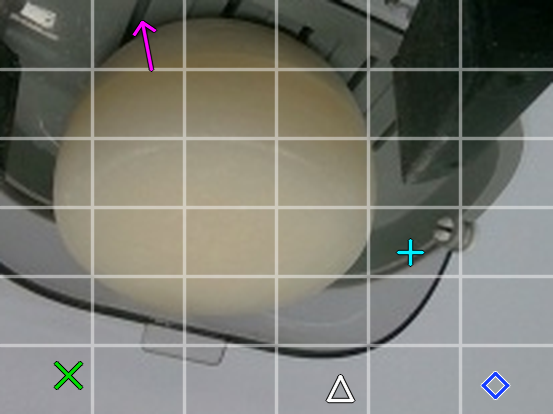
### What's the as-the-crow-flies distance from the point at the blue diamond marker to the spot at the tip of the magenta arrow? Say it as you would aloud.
two hundred sixteen millimetres

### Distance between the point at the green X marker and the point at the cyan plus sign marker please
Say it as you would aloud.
one hundred eighteen millimetres

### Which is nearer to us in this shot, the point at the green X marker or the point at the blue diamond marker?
the point at the green X marker

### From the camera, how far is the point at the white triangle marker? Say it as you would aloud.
two hundred thirty millimetres

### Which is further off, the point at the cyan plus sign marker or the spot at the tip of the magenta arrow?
the point at the cyan plus sign marker

